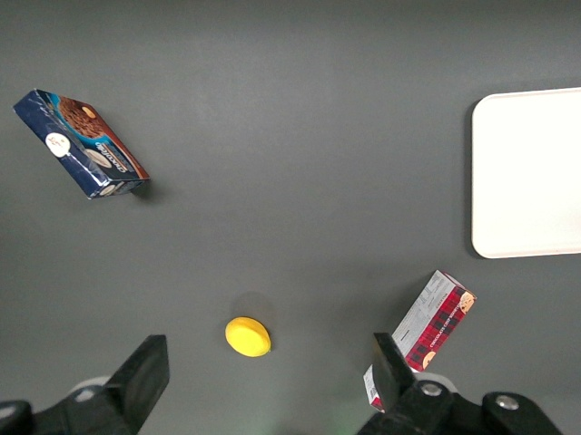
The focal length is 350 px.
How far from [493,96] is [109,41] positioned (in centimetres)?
59.5

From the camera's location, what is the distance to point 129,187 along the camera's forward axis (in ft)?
1.735

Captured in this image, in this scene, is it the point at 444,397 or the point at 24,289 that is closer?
the point at 444,397

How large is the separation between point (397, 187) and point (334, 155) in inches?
4.48

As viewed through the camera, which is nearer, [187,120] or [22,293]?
[187,120]

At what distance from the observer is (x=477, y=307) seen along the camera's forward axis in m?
0.605

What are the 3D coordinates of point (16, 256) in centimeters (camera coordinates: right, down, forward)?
(-47.5, 5.8, 60.1)

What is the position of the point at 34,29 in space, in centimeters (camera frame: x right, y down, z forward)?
(-39.2, -29.2, 53.2)

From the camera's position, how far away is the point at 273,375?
2.072ft

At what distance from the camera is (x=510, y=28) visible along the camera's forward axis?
52.7cm

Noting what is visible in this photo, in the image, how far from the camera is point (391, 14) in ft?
1.725

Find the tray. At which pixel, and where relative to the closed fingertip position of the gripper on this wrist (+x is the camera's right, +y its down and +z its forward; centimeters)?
(530,173), offset (39.4, -13.1, 39.9)

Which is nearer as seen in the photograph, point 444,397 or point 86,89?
point 444,397

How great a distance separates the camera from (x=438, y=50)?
1.749 ft

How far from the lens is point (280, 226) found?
0.583 metres

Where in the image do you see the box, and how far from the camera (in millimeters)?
[434,327], 524 millimeters

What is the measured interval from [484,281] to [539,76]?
0.337 m

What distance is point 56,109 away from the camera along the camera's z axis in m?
0.445

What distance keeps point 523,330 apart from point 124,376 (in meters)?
0.684
